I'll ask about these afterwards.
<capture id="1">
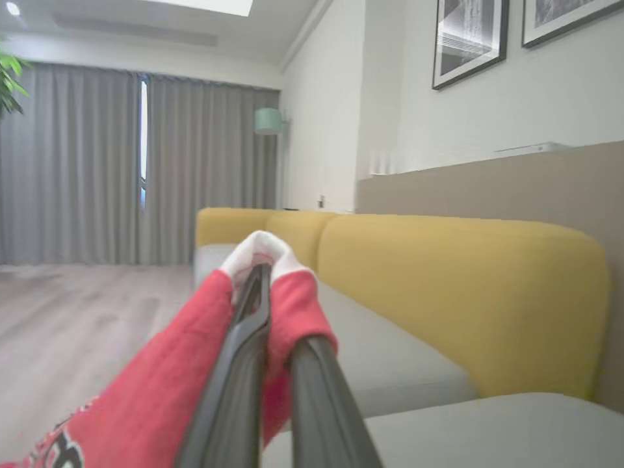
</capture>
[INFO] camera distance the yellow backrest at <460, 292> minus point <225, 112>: -2.60 metres.
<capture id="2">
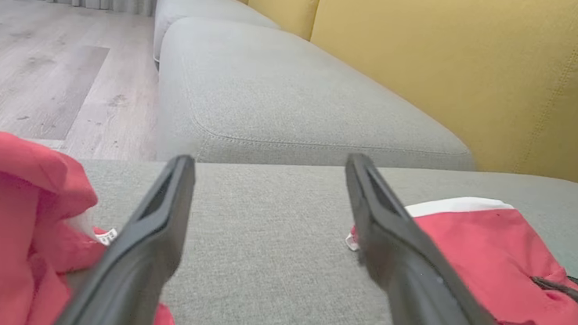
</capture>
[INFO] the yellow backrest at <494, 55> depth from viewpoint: 0.77 metres.
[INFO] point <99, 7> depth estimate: 3.04 metres.
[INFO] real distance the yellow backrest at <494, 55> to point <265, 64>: 0.47 metres.
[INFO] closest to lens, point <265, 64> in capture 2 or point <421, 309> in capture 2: Point <421, 309> in capture 2.
